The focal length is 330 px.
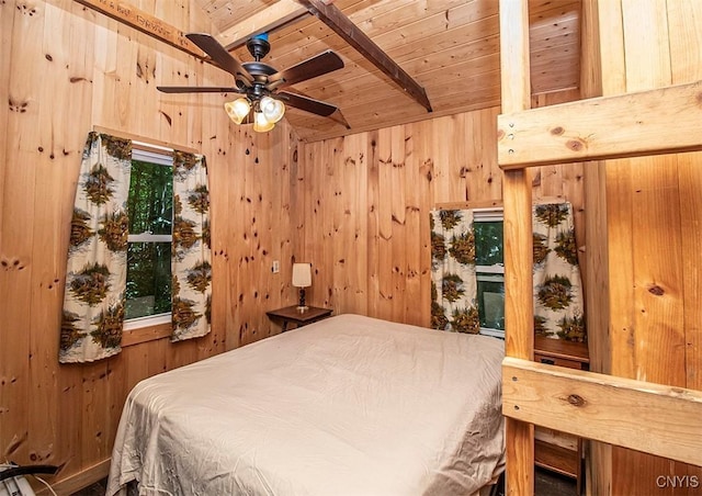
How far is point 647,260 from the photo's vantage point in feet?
2.56

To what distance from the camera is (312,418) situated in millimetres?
1428

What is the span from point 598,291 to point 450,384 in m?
0.83

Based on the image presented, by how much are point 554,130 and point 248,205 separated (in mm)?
2914

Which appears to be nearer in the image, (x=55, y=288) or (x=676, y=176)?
(x=676, y=176)

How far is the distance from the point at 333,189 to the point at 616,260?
3.05 meters

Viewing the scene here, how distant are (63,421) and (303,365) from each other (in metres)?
1.54

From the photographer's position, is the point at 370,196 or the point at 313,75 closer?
the point at 313,75

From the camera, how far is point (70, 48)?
2.08 m

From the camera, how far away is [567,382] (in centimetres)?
69

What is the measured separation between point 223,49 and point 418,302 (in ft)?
8.12

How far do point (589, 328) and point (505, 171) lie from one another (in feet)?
6.42

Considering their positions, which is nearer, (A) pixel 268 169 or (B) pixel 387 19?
(B) pixel 387 19

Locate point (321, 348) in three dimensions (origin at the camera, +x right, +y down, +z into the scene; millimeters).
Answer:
(-204, 705, 2342)

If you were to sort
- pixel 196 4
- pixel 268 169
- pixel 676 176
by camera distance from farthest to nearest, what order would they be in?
pixel 268 169
pixel 196 4
pixel 676 176

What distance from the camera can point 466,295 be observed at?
9.22 feet

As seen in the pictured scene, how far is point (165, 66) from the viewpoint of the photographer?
2.54 metres

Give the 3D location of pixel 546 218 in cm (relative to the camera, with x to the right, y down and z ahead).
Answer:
(145, -21, 246)

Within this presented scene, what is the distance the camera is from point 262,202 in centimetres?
340

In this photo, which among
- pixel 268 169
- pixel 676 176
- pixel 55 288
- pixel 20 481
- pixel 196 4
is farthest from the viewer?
pixel 268 169

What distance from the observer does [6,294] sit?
6.12ft

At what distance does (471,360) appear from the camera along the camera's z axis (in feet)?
6.92

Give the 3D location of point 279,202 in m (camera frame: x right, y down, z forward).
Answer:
(-0.77, -0.49, 3.60)
